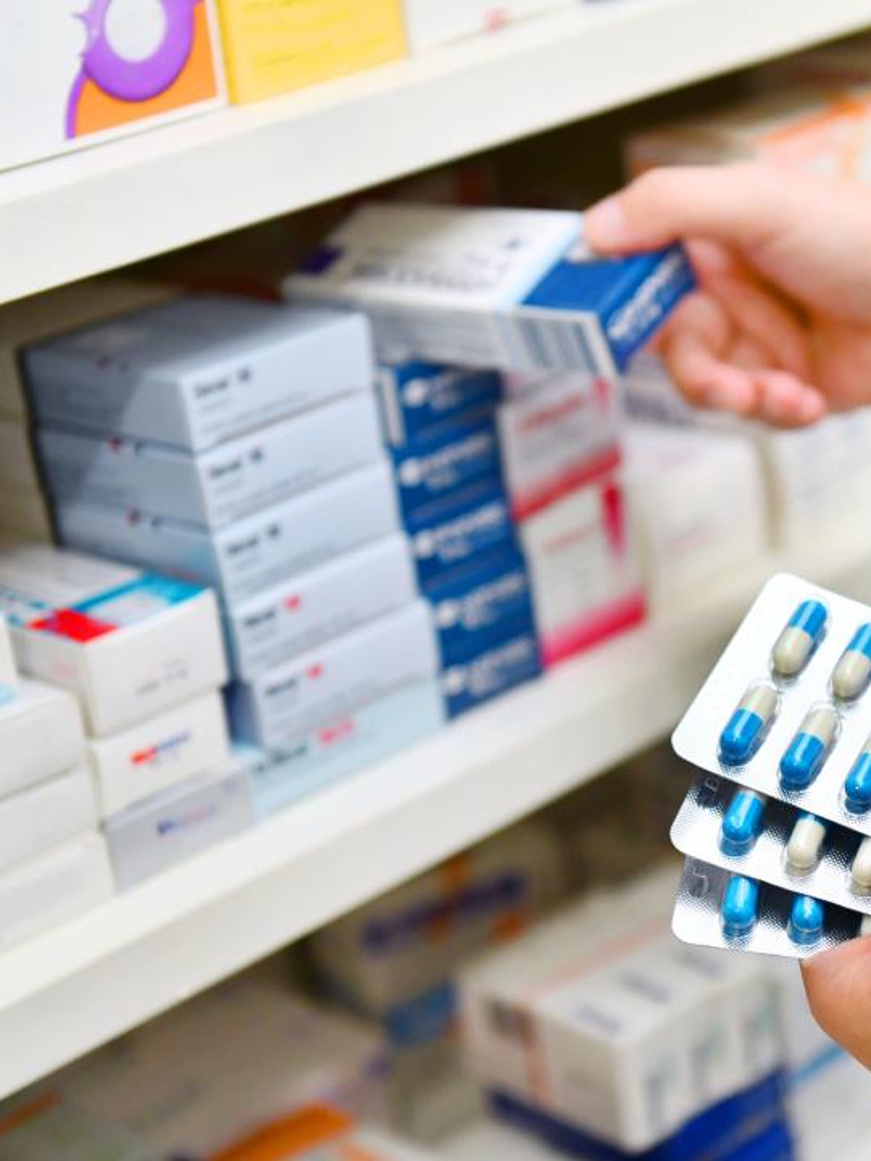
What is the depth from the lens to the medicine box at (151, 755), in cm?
82.7
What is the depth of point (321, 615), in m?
0.879
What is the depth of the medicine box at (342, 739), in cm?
90.5
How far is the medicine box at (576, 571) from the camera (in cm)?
101.5
